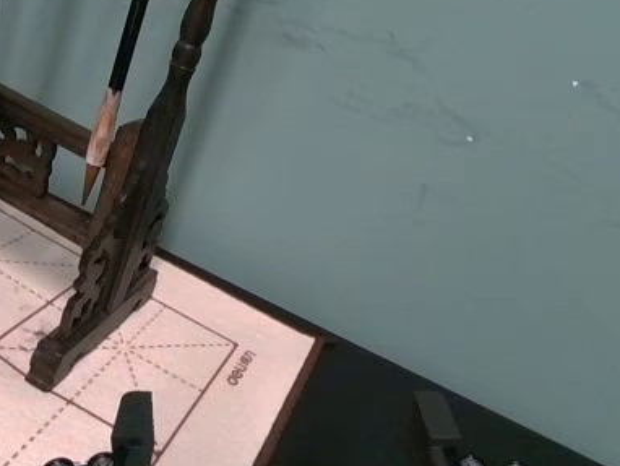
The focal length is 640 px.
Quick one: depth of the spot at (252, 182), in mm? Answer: ~422 mm
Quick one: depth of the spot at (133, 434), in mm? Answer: ~145 mm
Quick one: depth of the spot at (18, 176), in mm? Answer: ~319 mm
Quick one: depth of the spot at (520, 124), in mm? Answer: ~377 mm
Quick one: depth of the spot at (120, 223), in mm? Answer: ~291 mm
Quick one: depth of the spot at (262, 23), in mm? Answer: ~383 mm
